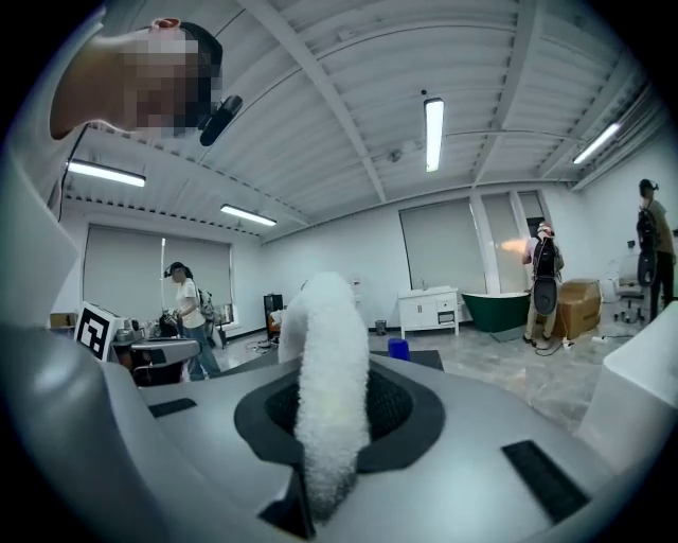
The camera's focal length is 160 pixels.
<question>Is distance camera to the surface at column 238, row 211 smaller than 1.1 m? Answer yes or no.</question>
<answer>No</answer>
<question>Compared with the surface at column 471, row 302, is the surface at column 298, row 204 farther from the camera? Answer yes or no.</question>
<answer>Yes</answer>
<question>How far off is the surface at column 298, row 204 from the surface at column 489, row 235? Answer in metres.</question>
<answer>4.29</answer>
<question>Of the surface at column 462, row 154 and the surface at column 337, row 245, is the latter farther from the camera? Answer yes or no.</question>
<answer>Yes</answer>
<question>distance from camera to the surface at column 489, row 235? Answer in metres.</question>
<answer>2.70</answer>
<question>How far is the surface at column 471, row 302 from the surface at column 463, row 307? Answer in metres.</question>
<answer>0.51</answer>
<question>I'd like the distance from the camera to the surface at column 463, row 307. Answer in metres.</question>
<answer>2.85</answer>
